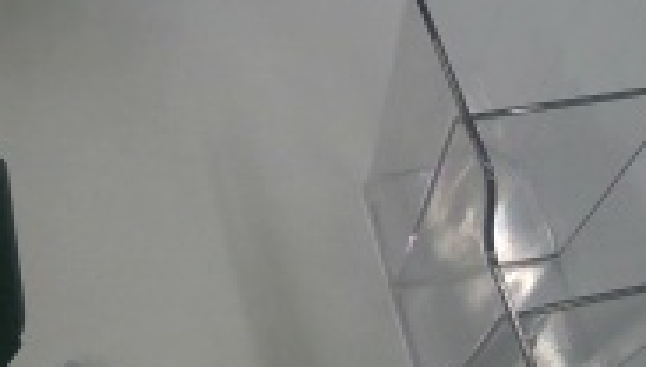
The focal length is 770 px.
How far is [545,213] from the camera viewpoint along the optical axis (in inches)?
10.52

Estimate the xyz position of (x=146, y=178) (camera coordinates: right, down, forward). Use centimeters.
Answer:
(-6.2, -0.2, 26.8)

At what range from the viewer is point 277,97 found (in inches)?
11.46

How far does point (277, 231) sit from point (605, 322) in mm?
109

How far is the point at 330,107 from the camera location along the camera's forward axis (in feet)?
0.954

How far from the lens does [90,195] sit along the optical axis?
262 millimetres

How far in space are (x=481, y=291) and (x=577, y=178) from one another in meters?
0.068

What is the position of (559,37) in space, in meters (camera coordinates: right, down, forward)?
(0.067, -0.042, 0.217)

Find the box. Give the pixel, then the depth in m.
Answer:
[566, 241], 0.264 m

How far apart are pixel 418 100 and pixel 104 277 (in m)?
0.118

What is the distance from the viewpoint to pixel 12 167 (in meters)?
0.264

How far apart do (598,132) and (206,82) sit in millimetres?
148

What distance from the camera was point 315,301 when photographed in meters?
0.251

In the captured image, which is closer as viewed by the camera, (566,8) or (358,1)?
(566,8)

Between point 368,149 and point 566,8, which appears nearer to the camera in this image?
point 566,8

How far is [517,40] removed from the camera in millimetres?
213

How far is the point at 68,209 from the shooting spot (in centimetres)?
25.8

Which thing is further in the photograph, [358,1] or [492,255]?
[358,1]
